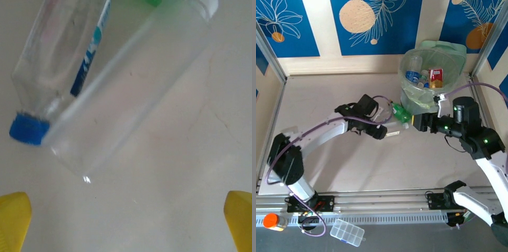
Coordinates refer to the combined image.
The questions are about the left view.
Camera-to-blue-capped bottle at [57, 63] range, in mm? 169
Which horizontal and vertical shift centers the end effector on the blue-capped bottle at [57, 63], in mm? left by 56; up by 45
